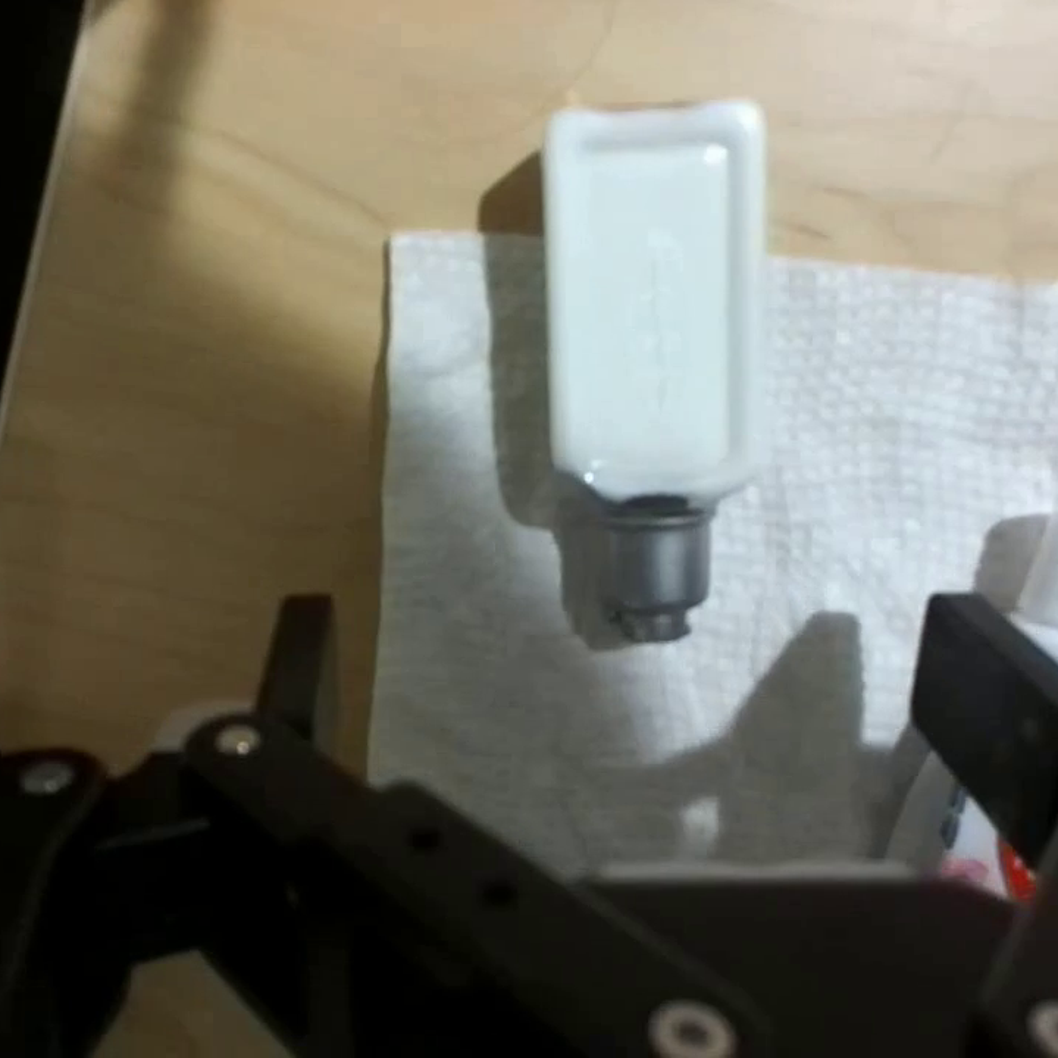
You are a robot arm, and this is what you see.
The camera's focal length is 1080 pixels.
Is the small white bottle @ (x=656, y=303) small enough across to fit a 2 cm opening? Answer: Nope
